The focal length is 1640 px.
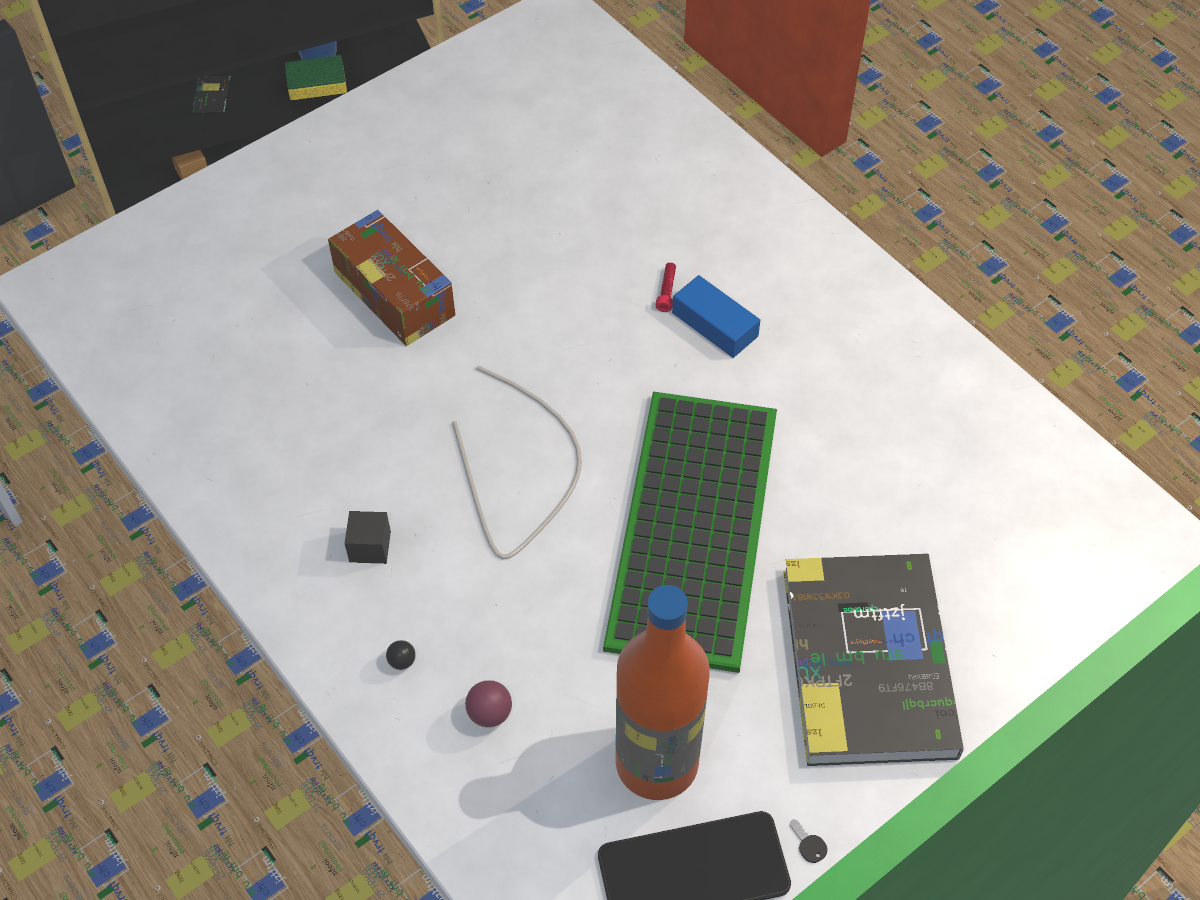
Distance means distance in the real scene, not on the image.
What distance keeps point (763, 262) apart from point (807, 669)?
1.680ft

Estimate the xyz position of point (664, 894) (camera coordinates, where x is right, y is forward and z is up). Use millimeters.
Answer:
(56, 1414, -384)

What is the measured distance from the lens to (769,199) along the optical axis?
187.3cm

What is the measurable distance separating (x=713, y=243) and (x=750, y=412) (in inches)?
9.58

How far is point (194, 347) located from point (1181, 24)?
2338 mm

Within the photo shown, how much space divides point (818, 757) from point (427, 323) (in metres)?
0.626

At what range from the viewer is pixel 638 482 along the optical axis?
164.3 cm

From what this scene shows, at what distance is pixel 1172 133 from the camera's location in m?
3.121

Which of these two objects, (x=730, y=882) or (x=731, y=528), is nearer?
(x=730, y=882)

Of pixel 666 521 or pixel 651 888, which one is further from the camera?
pixel 666 521

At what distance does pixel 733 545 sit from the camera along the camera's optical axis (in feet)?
5.244

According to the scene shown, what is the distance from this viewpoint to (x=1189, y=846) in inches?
92.07

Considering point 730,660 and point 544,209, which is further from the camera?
point 544,209

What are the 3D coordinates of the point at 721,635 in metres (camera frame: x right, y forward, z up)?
(0.114, 1.544, -0.175)

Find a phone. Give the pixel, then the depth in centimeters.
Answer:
(699, 862), 143.0 centimeters

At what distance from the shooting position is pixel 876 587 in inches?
61.56

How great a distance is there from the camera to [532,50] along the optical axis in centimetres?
201.0

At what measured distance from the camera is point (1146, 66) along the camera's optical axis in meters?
3.222

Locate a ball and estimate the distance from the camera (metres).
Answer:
(400, 655), 1.523 metres
